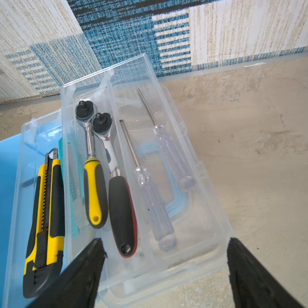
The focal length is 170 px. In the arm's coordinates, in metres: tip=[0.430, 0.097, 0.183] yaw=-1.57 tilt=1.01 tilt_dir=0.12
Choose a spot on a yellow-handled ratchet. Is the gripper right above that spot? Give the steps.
Yellow-handled ratchet: at (92, 173)
Going straight down, the gripper lands at: (174, 253)
Offset right in the picture ≈ -0.080 m
Offset up in the picture ≈ 0.067 m
Picture right, in the arm's axes = (cos(yaw), sin(yaw)) = (cos(-1.57), sin(-1.57)) = (0.001, -1.000)
Picture up, in the arm's axes = (-sin(yaw), cos(yaw)) = (1.000, 0.001)
Move = offset right * picture right + offset up * picture up = -0.080 * (0.001, -1.000) + 0.067 * (1.000, 0.001) = (0.067, 0.080) m
Target = tip + move = (0.430, 0.097) + (0.067, 0.080) = (0.497, 0.177) m
Distance to move = sqrt(0.067^2 + 0.080^2) = 0.104 m
Lined up (within 0.02 m)? 0.104 >= 0.02, so no
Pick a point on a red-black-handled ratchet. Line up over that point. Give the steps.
Red-black-handled ratchet: at (121, 213)
Going straight down, the gripper lands at: (174, 253)
Offset right in the picture ≈ -0.044 m
Offset up in the picture ≈ 0.029 m
Picture right, in the arm's axes = (cos(yaw), sin(yaw)) = (cos(-1.57), sin(-1.57)) = (0.001, -1.000)
Picture up, in the arm's axes = (-sin(yaw), cos(yaw)) = (1.000, 0.001)
Move = offset right * picture right + offset up * picture up = -0.044 * (0.001, -1.000) + 0.029 * (1.000, 0.001) = (0.029, 0.044) m
Target = tip + move = (0.430, 0.097) + (0.029, 0.044) = (0.459, 0.141) m
Distance to move = sqrt(0.029^2 + 0.044^2) = 0.053 m
Already lined up (within 0.02 m)? 0.053 >= 0.02, so no
